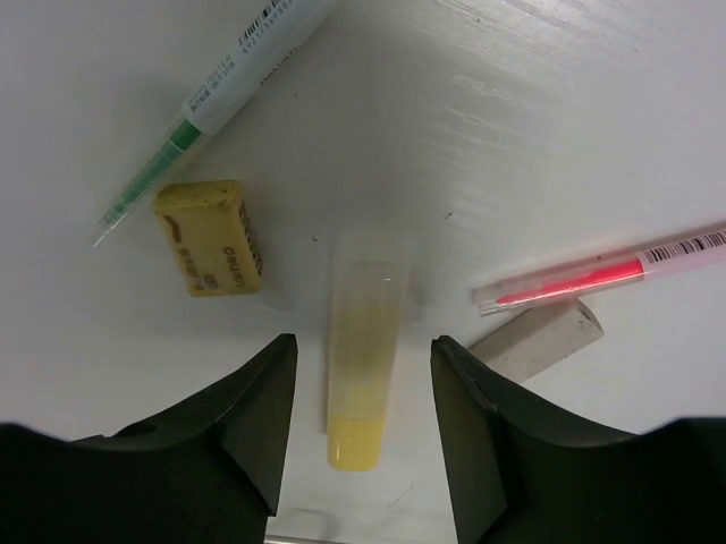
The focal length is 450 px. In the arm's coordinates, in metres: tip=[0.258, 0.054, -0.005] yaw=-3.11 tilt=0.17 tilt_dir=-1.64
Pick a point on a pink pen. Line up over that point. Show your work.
Pink pen: at (581, 278)
Going straight down, the gripper lands at: (362, 324)
Error right in the picture: about 0.072 m
Error up in the picture: about 0.019 m
Picture right, in the arm's axes = (cos(yaw), sin(yaw)) = (cos(-3.11), sin(-3.11)) = (-1.000, -0.032)
Picture up, in the arm's axes = (-sin(yaw), cos(yaw)) = (0.032, -1.000)
Move = error right * picture right + error up * picture up = 0.072 * (-1.000, -0.032) + 0.019 * (0.032, -1.000) = (-0.071, -0.021) m
New position = tip + move = (0.258, 0.054) + (-0.071, -0.021) = (0.187, 0.033) m
Length of the move = sqrt((-0.071)^2 + (-0.021)^2) = 0.074 m
Lined up before moving (within 0.02 m)? 0.074 >= 0.02, so no
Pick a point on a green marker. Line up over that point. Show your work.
Green marker: at (286, 23)
Going straight down, the gripper lands at: (362, 324)
Error right in the picture: about -0.015 m
Error up in the picture: about 0.094 m
Picture right, in the arm's axes = (cos(yaw), sin(yaw)) = (cos(-3.11), sin(-3.11)) = (-1.000, -0.032)
Picture up, in the arm's axes = (-sin(yaw), cos(yaw)) = (0.032, -1.000)
Move = error right * picture right + error up * picture up = -0.015 * (-1.000, -0.032) + 0.094 * (0.032, -1.000) = (0.018, -0.094) m
New position = tip + move = (0.258, 0.054) + (0.018, -0.094) = (0.276, -0.040) m
Length of the move = sqrt(0.018^2 + (-0.094)^2) = 0.096 m
Lined up before moving (within 0.02 m)? 0.096 >= 0.02, so no
